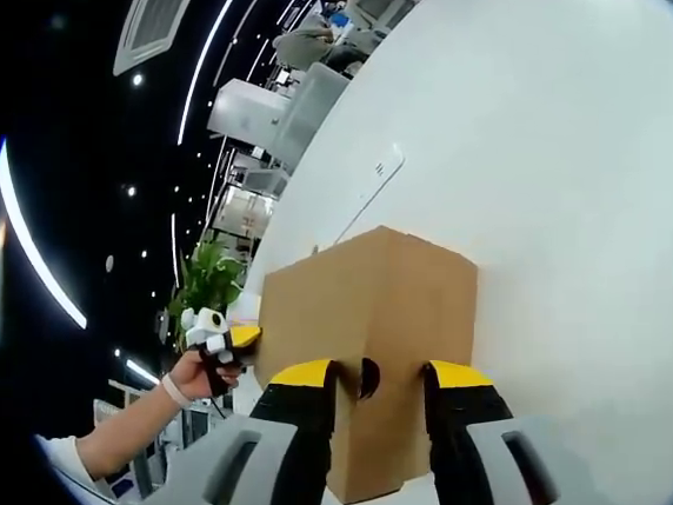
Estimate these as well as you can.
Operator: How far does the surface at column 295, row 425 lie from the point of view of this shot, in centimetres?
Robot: Approx. 6.2 centimetres.
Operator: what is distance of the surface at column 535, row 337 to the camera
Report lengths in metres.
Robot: Approx. 0.108 metres.
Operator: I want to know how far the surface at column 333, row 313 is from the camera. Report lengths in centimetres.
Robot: Approx. 13.8 centimetres.
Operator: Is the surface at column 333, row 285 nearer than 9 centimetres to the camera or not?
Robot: Nope.
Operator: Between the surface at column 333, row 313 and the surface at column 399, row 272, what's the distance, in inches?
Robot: Approx. 1.8 inches.
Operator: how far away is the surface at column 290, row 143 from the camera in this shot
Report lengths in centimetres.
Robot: Approx. 95.4 centimetres.
